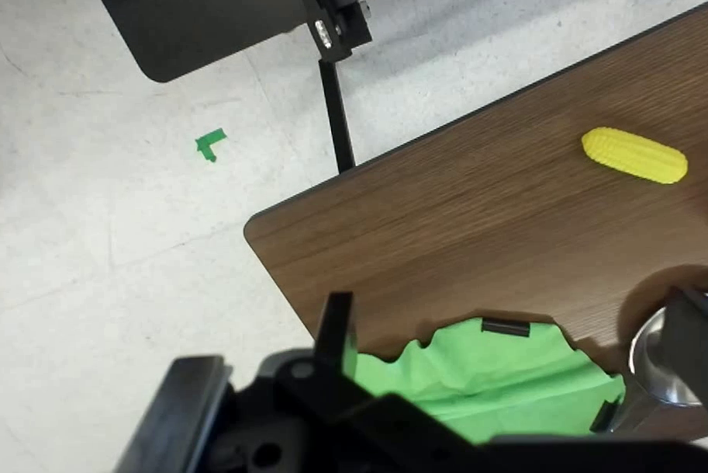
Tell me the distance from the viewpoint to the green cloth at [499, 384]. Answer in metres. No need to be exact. 0.62 metres.
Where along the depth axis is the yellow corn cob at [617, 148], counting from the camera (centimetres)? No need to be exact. 46 centimetres.
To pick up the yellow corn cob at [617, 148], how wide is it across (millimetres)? 30 millimetres.
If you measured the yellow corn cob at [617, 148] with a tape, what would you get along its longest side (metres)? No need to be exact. 0.09 metres.
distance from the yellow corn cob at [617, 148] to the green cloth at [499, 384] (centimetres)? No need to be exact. 29 centimetres.
